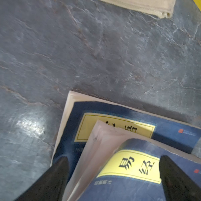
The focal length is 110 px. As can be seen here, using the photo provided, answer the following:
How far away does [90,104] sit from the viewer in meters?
0.103

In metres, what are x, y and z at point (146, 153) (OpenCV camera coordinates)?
(0.052, 0.055, 0.122)

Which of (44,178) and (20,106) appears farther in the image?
(20,106)

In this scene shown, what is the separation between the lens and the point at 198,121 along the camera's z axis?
0.171 m

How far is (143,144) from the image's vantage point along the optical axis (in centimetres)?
11.8

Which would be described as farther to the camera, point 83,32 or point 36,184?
point 83,32

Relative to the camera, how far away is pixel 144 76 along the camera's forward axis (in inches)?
5.40

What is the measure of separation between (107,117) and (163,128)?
7.6 centimetres

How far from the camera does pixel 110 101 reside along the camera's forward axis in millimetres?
132

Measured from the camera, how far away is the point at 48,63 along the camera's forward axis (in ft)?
0.369

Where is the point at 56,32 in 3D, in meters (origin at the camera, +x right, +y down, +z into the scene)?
(-0.041, -0.060, 0.110)

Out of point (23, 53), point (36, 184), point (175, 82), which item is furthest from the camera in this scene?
point (175, 82)

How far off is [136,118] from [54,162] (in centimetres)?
9.1

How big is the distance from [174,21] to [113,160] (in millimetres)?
175

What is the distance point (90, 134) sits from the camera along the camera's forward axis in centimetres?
11.1

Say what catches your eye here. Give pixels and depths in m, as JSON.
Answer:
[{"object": "top cover", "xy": [139, 167], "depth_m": 0.124}]

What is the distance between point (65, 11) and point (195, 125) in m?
0.232

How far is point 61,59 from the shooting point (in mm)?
115
